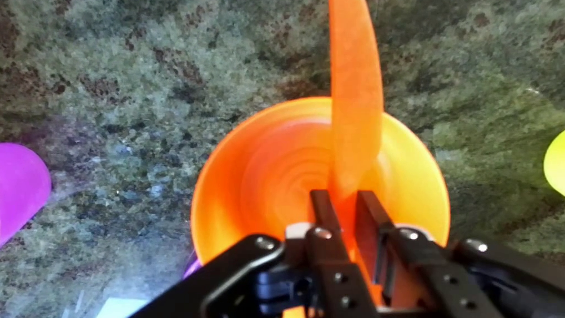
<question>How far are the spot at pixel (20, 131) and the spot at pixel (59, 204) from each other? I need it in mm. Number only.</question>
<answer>63</answer>
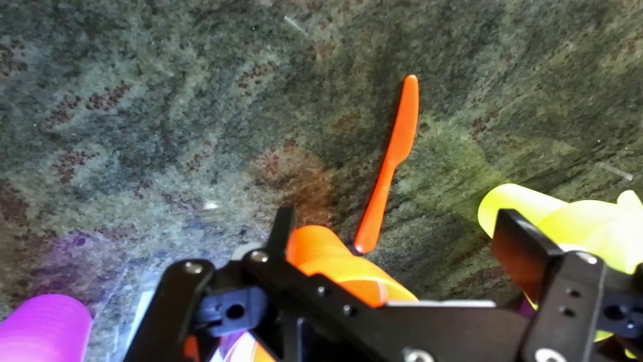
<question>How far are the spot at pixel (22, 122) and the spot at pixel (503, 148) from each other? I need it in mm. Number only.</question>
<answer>404</answer>
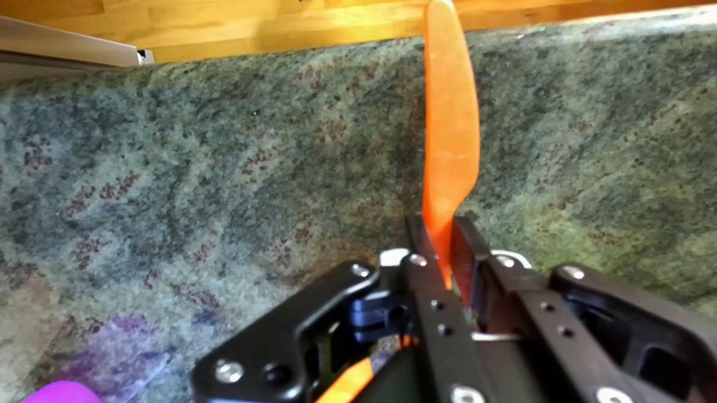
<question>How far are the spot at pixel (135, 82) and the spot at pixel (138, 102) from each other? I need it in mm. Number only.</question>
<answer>13</answer>
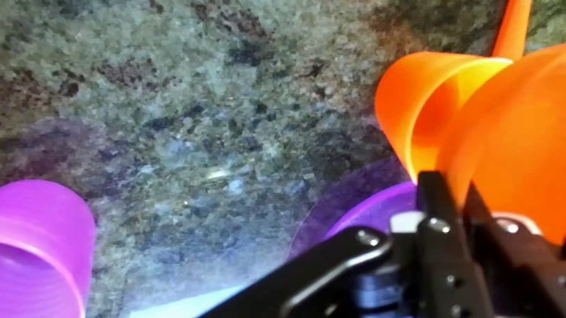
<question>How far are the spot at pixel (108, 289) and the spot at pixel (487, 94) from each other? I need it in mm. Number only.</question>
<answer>261</answer>
